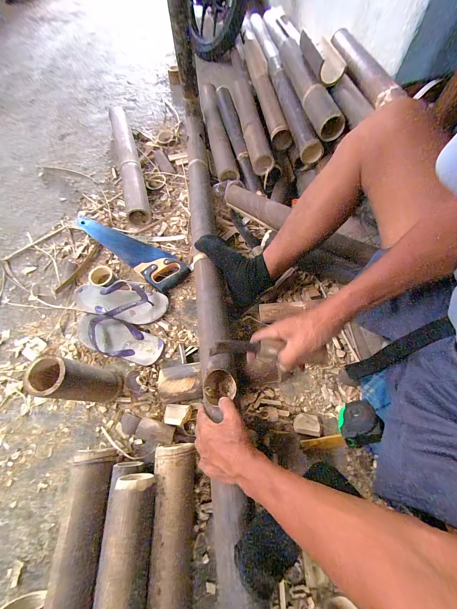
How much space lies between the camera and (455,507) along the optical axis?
24.9 centimetres

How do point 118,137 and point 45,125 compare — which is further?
point 45,125

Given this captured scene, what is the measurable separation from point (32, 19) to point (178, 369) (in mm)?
2046

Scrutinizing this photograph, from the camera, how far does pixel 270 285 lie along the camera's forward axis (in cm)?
64.3

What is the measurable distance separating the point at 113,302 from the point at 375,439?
2.197 feet

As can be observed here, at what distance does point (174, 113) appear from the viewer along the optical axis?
41.44 inches

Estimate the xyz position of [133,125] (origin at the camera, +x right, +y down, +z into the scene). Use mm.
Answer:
(-410, -773, 1013)

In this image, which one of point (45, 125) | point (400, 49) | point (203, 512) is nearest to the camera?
point (203, 512)

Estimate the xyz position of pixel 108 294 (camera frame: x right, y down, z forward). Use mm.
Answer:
(-329, -28, 643)

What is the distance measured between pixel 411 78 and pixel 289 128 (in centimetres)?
33.3

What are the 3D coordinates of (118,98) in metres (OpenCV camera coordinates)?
(-0.533, -0.998, 1.134)

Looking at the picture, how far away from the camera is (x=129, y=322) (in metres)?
0.626

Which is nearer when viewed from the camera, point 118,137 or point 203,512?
point 203,512

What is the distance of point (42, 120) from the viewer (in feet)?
3.427

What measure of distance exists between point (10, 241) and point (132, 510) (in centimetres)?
87.9

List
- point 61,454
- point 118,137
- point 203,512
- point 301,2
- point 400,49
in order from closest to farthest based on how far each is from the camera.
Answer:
1. point 203,512
2. point 61,454
3. point 400,49
4. point 118,137
5. point 301,2

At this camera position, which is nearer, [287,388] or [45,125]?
[287,388]

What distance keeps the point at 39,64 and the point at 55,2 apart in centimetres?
84.6

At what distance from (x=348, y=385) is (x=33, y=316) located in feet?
2.804

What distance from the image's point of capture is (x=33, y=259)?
29.32 inches

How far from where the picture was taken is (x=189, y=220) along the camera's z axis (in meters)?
0.790

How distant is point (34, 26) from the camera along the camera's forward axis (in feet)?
4.089

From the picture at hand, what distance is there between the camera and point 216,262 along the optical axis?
621 millimetres
